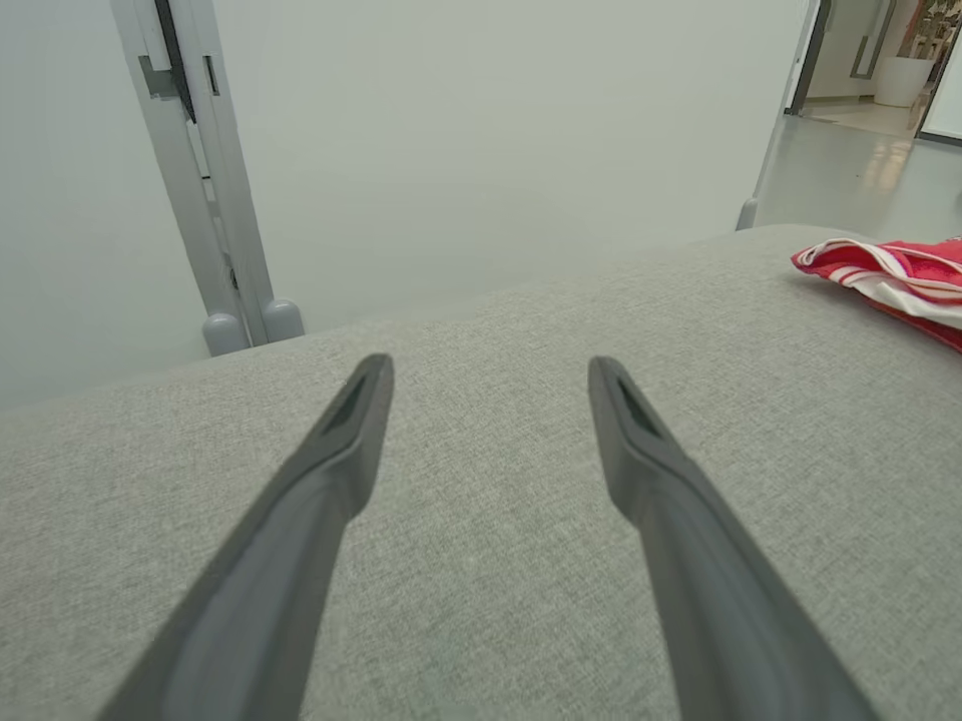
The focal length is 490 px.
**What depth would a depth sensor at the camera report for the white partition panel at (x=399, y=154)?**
roughly 0.59 m

